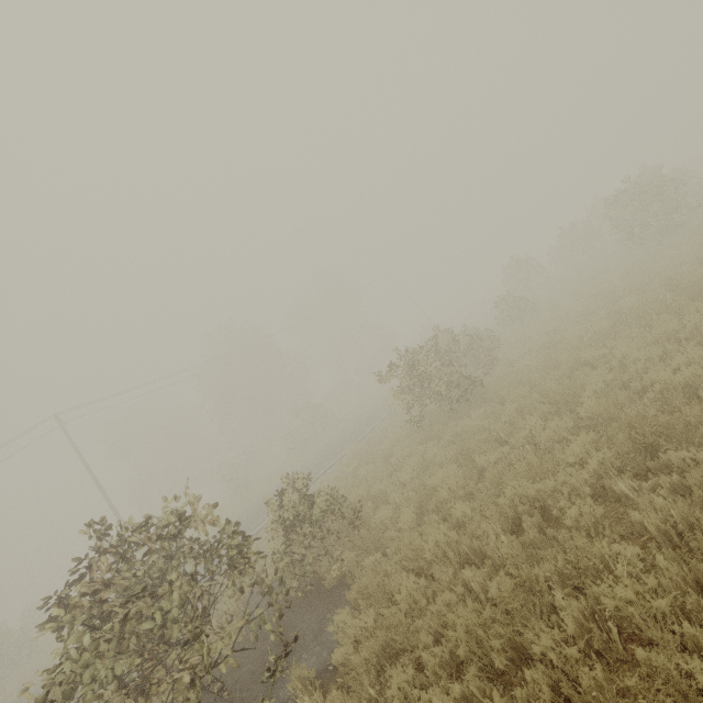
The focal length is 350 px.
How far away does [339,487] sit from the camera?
13.4 meters

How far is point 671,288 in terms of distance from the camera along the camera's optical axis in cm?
973

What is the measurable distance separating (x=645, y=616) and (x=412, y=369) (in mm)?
9641

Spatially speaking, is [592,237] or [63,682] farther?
[592,237]

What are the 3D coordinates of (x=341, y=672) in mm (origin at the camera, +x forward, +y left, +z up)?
(5227, 155, -4777)

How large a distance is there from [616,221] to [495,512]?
59.2 feet

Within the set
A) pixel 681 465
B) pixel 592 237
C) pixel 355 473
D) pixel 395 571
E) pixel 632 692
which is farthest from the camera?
pixel 592 237

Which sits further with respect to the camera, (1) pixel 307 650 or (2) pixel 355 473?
(2) pixel 355 473

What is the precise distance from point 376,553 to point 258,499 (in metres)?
16.4

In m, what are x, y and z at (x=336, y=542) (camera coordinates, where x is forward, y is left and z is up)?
(8.38, 0.35, -4.55)

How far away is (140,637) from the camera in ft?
17.8

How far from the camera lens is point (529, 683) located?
10.7 feet

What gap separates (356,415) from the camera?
2920 centimetres

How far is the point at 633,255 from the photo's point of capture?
16797 millimetres

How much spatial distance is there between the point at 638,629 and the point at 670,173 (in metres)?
26.9

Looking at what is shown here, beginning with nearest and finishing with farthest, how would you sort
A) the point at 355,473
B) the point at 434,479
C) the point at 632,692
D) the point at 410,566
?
the point at 632,692
the point at 410,566
the point at 434,479
the point at 355,473

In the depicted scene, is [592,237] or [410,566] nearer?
[410,566]

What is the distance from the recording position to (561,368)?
9836 millimetres

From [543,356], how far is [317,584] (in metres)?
9.24

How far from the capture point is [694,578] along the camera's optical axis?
3256mm

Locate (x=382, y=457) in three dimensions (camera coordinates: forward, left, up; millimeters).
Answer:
(12234, -1090, -3689)
